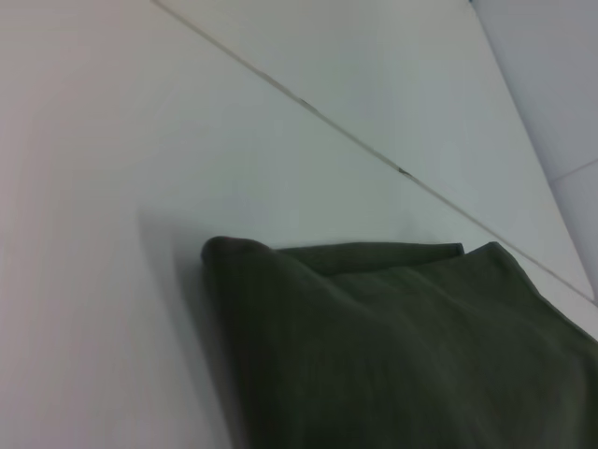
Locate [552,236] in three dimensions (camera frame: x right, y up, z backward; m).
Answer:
(0.313, -0.010, -0.692)

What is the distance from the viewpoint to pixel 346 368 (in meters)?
0.198

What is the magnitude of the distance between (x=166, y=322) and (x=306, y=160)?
151 mm

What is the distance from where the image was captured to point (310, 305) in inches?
7.97

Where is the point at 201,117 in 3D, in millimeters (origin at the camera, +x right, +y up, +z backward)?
(-40, 49, -252)

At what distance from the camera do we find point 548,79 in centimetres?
86.6

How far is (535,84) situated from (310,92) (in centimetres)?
65.1

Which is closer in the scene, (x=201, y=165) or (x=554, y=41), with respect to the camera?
(x=201, y=165)

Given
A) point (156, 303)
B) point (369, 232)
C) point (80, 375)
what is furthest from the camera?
point (369, 232)

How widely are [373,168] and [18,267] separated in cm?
26.0

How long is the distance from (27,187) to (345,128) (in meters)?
0.236

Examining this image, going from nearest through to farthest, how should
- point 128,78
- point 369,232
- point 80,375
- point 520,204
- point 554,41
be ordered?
point 80,375, point 128,78, point 369,232, point 520,204, point 554,41

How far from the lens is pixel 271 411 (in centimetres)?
18.5

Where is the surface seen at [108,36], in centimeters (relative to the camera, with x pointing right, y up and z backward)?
(-7.3, 7.6, -22.9)

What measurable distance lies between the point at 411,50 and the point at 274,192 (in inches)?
14.23

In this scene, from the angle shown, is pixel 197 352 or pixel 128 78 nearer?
pixel 197 352

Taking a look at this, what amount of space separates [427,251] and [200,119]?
180 mm

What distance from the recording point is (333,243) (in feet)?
0.955

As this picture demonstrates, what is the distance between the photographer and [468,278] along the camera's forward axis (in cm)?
34.0

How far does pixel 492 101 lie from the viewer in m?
0.765

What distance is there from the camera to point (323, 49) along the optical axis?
15.64 inches

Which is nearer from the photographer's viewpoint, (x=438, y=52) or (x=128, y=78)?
(x=128, y=78)

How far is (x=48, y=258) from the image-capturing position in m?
0.164
